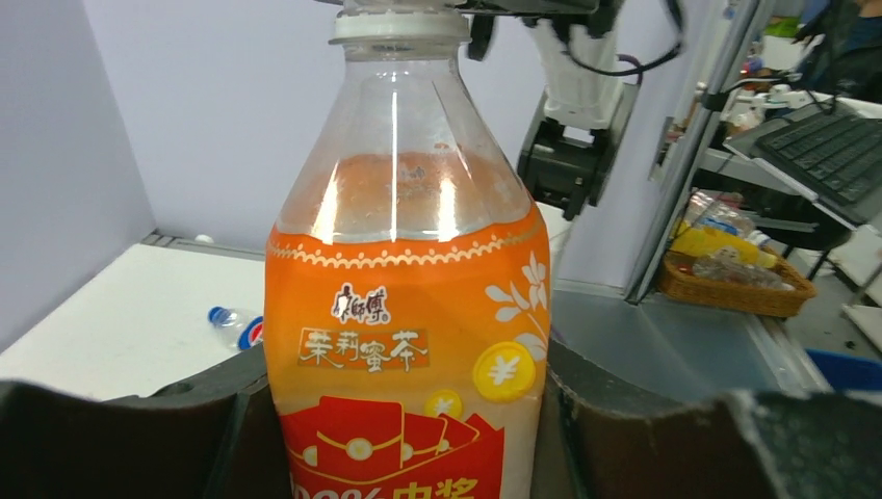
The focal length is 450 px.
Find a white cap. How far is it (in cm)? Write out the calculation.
Position in the image: (426, 23)
Endpoints: (335, 26), (468, 24)
Span in pixels = √((468 - 335)² + (26 - 24)²) = 133 px
Actual span ≈ 2.6 cm
Depth = focal length × actual span / span in pixels = 450 × 2.6 / 133 = 8.8 cm
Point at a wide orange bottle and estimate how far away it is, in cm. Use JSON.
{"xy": [406, 326], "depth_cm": 7.8}
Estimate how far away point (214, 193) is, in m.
0.94
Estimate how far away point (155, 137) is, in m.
0.88
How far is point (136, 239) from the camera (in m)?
0.94
